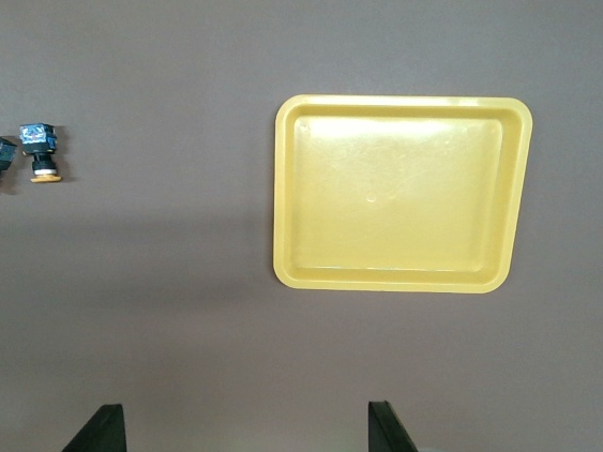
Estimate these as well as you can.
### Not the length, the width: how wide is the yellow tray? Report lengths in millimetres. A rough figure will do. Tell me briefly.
Just about 331 millimeters.

